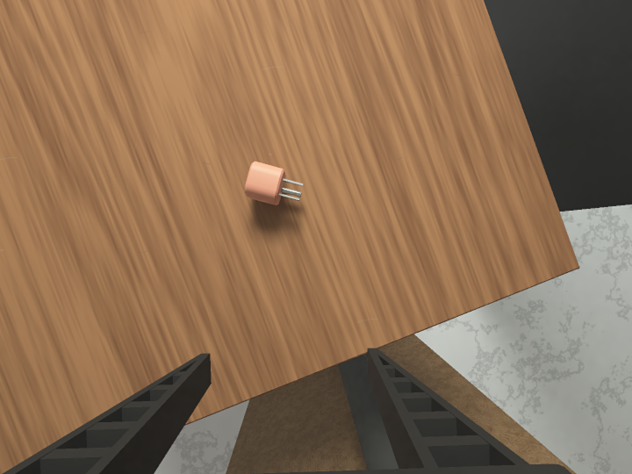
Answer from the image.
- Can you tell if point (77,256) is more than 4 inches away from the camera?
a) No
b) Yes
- b)
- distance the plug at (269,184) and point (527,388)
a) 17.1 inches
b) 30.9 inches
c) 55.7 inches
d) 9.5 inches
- c)
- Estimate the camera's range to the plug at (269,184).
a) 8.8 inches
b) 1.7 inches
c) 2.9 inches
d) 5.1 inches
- a)
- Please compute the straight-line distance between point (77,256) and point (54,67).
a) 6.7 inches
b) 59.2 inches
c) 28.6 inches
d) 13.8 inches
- a)
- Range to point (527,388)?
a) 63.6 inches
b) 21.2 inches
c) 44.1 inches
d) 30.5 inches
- c)
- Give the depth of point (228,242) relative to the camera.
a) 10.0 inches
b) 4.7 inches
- a)
